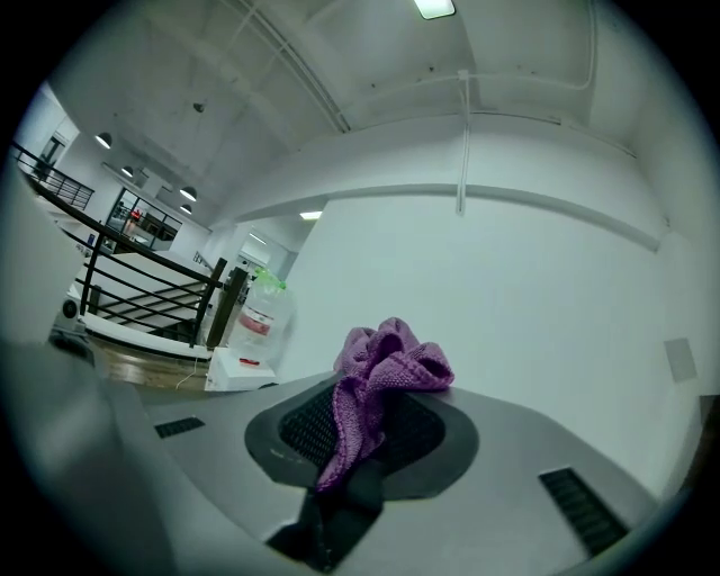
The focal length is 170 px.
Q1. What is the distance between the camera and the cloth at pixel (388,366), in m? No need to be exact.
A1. About 0.09 m from the camera.

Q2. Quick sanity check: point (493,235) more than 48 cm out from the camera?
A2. Yes.

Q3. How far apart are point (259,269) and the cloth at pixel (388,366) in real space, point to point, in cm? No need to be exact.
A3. About 91 cm apart.

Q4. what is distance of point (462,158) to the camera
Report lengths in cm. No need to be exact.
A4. Estimated at 81 cm.

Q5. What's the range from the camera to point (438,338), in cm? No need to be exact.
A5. About 61 cm from the camera.

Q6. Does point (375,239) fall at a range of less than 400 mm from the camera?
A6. No.

